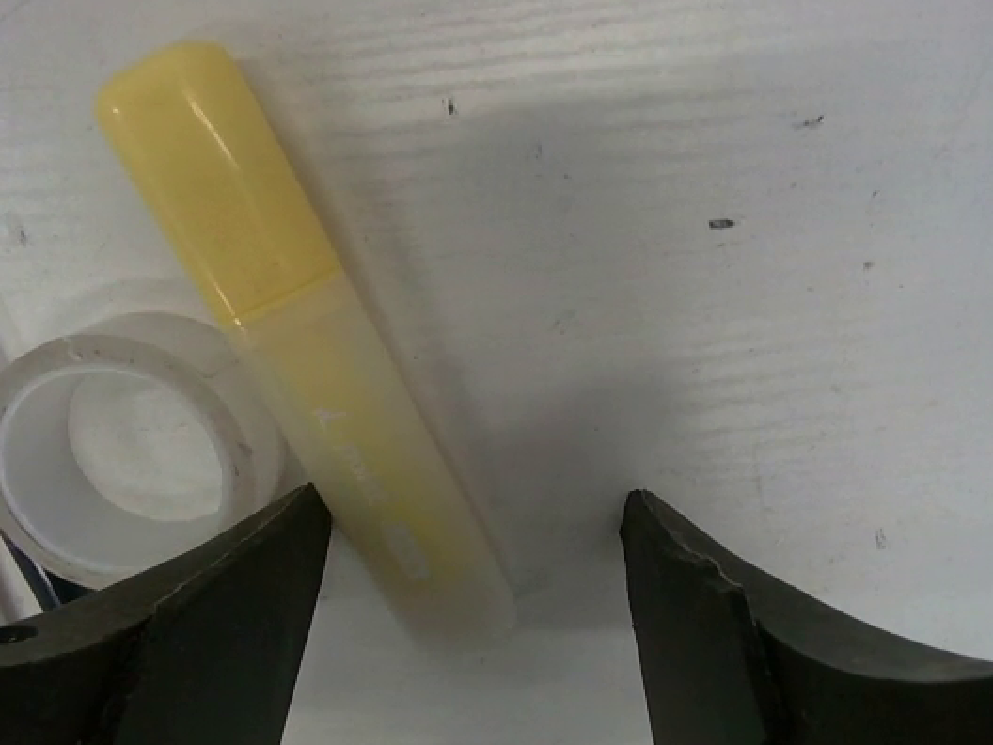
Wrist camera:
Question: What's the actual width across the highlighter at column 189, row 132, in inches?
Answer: about 0.9 in

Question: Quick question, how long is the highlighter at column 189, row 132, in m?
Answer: about 0.120 m

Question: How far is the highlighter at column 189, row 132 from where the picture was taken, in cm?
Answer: about 11.2 cm

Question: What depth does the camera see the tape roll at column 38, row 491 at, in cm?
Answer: about 13.7 cm

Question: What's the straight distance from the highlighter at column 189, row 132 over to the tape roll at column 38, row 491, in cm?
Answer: about 7.3 cm

